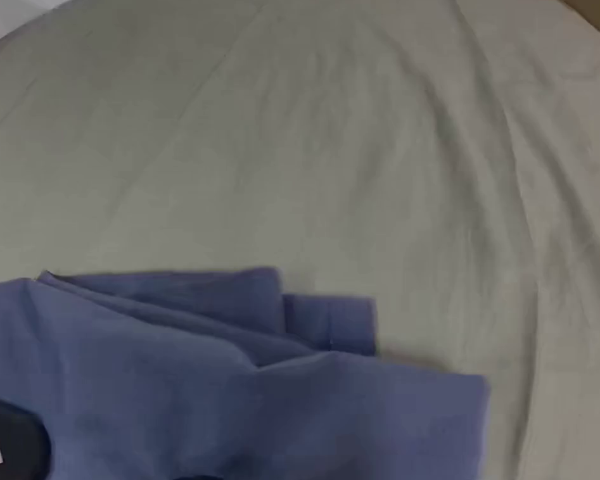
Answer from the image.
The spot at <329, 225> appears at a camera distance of 18.0cm.
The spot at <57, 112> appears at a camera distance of 29.1cm.
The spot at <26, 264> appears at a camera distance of 18.1cm.
